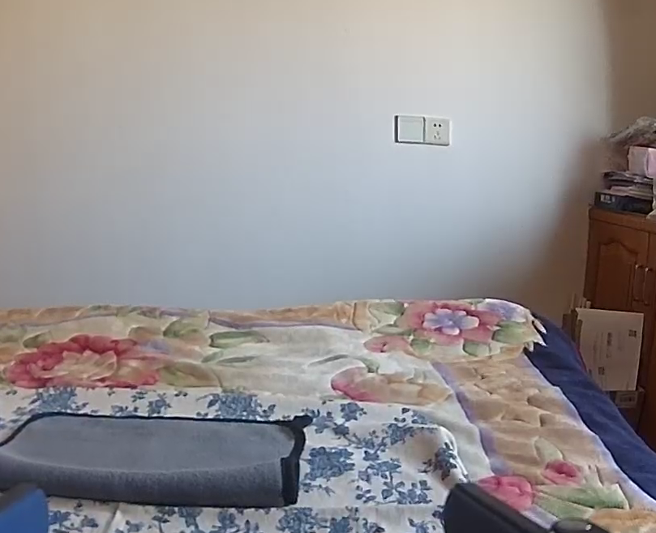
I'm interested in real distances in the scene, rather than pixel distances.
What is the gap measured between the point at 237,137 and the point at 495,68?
33.90 inches

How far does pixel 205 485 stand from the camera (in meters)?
0.46

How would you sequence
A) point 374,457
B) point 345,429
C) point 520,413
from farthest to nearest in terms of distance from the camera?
point 520,413 > point 345,429 > point 374,457

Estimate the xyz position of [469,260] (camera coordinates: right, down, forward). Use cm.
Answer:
(45.9, -2.8, 192.1)

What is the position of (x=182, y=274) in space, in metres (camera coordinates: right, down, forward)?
(-0.468, 0.022, 1.898)

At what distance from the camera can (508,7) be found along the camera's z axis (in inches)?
71.14

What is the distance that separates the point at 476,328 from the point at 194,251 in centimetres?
108.1

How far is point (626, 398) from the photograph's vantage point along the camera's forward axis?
1.50 metres

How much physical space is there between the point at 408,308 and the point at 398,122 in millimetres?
886

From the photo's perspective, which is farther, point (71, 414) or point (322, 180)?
point (322, 180)

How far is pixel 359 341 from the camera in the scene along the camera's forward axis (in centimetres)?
102.5

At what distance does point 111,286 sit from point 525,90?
1509 millimetres

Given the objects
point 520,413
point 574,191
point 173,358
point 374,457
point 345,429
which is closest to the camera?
point 374,457

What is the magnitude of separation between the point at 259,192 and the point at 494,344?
105.2 centimetres

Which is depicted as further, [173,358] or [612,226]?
[612,226]

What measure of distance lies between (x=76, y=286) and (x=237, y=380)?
1271 millimetres

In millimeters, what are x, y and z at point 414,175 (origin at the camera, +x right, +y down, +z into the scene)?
(276, -289, 1878)

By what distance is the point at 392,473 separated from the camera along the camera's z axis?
0.54m

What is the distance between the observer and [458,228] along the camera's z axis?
1.91 meters

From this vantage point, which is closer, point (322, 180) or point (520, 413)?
point (520, 413)

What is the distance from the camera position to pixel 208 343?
1002 millimetres

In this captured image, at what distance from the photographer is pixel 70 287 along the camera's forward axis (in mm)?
1891

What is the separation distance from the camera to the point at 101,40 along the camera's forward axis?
5.799 feet
